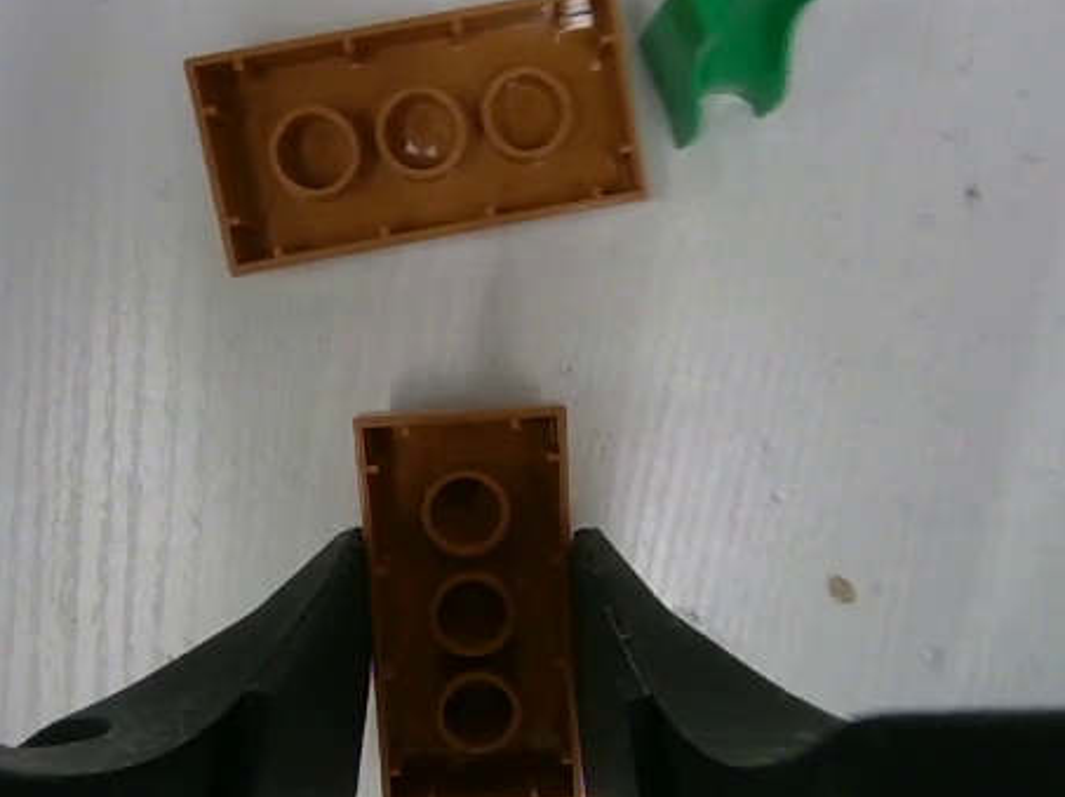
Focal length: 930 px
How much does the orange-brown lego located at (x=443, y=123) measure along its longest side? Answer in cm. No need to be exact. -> I'd say 6 centimetres.
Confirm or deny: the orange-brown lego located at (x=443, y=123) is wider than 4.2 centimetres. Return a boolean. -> False
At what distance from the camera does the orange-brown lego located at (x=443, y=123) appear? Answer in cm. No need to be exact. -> About 14 centimetres from the camera.
